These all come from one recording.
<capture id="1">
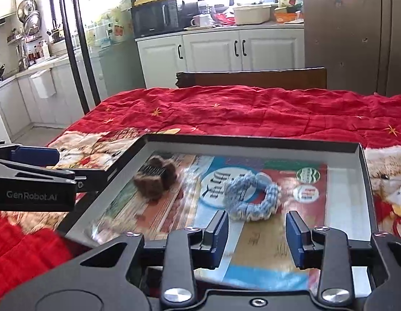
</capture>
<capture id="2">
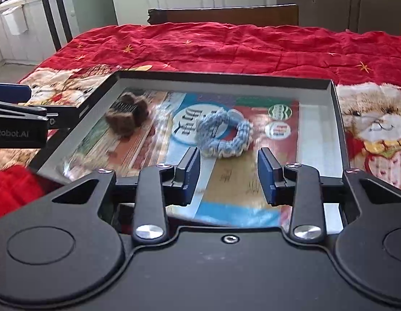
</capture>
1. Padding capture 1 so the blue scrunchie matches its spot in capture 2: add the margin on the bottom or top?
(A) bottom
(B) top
A
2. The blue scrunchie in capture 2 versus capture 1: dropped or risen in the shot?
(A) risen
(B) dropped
A
